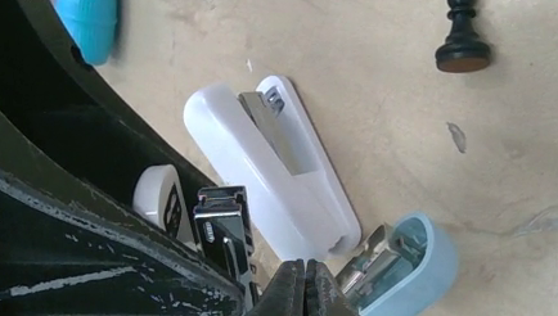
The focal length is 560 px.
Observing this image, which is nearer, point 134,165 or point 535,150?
point 134,165

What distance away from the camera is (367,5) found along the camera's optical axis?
0.265m

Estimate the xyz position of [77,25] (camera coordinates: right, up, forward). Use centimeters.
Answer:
(-15.0, 9.9, 43.6)

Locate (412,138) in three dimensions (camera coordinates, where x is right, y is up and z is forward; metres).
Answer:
(0.061, 0.009, 0.253)

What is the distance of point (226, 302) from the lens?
0.551 feet

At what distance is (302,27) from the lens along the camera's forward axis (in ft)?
0.986

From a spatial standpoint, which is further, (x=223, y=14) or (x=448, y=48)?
(x=223, y=14)

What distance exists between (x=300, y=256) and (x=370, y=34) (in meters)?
0.110

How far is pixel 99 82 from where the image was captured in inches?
7.23

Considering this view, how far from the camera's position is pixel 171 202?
172 millimetres

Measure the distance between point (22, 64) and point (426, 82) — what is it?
158mm

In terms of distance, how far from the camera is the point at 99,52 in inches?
17.86

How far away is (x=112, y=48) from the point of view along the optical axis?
0.478 m

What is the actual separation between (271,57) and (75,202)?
20.0 centimetres

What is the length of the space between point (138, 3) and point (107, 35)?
38mm

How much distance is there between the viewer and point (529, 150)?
0.691ft

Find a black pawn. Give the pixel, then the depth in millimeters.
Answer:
[462, 28], 215 millimeters

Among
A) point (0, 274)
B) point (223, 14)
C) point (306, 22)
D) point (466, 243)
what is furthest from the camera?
point (223, 14)
